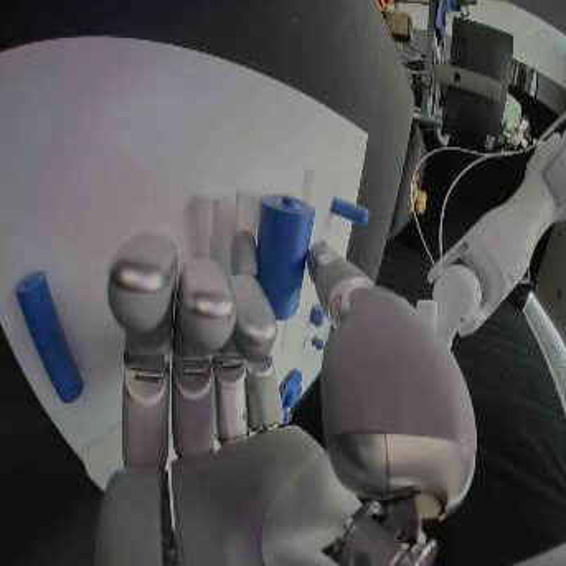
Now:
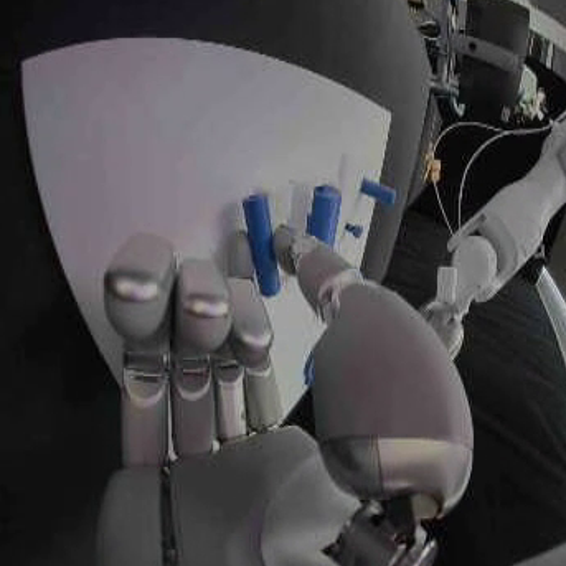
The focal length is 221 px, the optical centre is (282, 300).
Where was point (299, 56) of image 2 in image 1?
[254, 58]
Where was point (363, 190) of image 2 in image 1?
[334, 210]
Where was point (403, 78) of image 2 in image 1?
[381, 99]
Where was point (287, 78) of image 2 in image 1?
[239, 78]
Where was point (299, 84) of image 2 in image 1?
[253, 87]
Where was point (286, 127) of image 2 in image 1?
[236, 132]
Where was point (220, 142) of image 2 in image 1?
[153, 143]
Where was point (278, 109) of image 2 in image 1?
[225, 111]
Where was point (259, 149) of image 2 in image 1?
[202, 153]
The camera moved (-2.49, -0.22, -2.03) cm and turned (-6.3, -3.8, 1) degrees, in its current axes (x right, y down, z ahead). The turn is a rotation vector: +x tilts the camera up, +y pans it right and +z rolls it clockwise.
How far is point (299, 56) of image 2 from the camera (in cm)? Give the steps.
Same point in image 1: (254, 58)
Lens distortion: too large to triangulate
Depth by eye ≈ 11.5 cm
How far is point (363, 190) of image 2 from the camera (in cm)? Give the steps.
Same point in image 1: (334, 210)
Lens distortion: too large to triangulate
Depth by eye ≈ 24.3 cm
